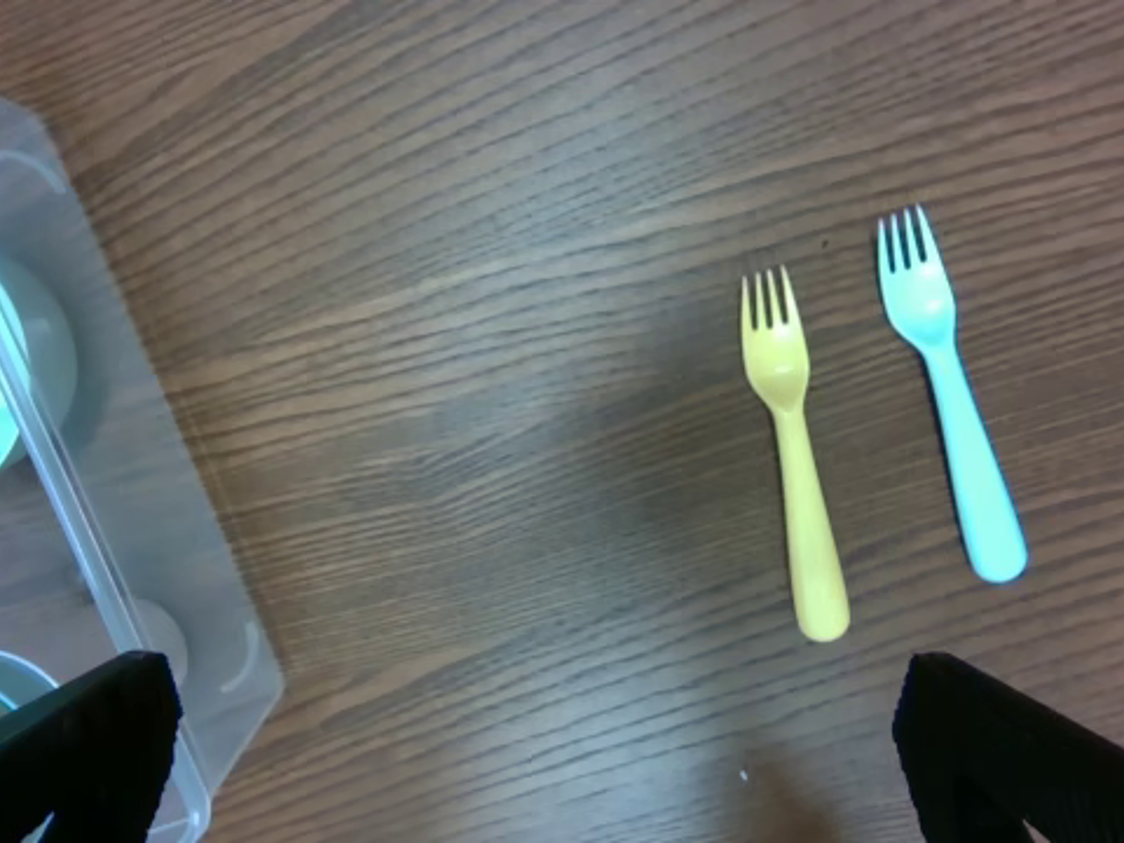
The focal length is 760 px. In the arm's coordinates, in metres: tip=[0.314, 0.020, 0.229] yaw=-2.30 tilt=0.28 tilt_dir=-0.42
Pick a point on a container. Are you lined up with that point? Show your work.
Container: pixel (80, 537)
Where the gripper would land: (576, 412)
Error right in the picture ≈ -0.165 m
Error up in the picture ≈ -0.032 m
Picture right, in the arm's axes = (cos(yaw), sin(yaw)) = (cos(-2.30), sin(-2.30)) = (-0.666, -0.746)
Picture up, in the arm's axes = (-sin(yaw), cos(yaw)) = (0.746, -0.666)
Move = error right × picture right + error up × picture up = -0.165 × (-0.666, -0.746) + (-0.032) × (0.746, -0.666) = (0.086, 0.144) m
New position = tip + move = (0.314, 0.020) + (0.086, 0.144) = (0.400, 0.164) m
Length of the move = √(0.086² + 0.144²) = 0.168 m
Lined up (within 0.02 m)? 0.168 ≥ 0.02, so no
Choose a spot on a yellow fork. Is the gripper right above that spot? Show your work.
Yellow fork: pixel (773, 340)
Where the gripper would land: (576, 412)
Error right in the picture ≈ 0.080 m
Error up in the picture ≈ 0.032 m
Picture right, in the arm's axes = (cos(yaw), sin(yaw)) = (cos(-2.30), sin(-2.30)) = (-0.666, -0.746)
Picture up, in the arm's axes = (-sin(yaw), cos(yaw)) = (0.746, -0.666)
Move = error right × picture right + error up × picture up = 0.080 × (-0.666, -0.746) + 0.032 × (0.746, -0.666) = (-0.029, -0.081) m
New position = tip + move = (0.314, 0.020) + (-0.029, -0.081) = (0.285, -0.061) m
Length of the move = √((-0.029)² + (-0.081)²) = 0.086 m
Lined up (within 0.02 m)? 0.086 ≥ 0.02, so no
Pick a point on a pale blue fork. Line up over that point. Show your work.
Pale blue fork: pixel (914, 277)
Where the gripper would land: (576, 412)
Error right in the picture ≈ 0.131 m
Error up in the picture ≈ 0.058 m
Picture right, in the arm's axes = (cos(yaw), sin(yaw)) = (cos(-2.30), sin(-2.30)) = (-0.666, -0.746)
Picture up, in the arm's axes = (-sin(yaw), cos(yaw)) = (0.746, -0.666)
Move = error right × picture right + error up × picture up = 0.131 × (-0.666, -0.746) + 0.058 × (0.746, -0.666) = (-0.044, -0.136) m
New position = tip + move = (0.314, 0.020) + (-0.044, -0.136) = (0.270, -0.116) m
Length of the move = √((-0.044)² + (-0.136)²) = 0.143 m
Lined up before the move (within 0.02 m)? 0.143 ≥ 0.02, so no
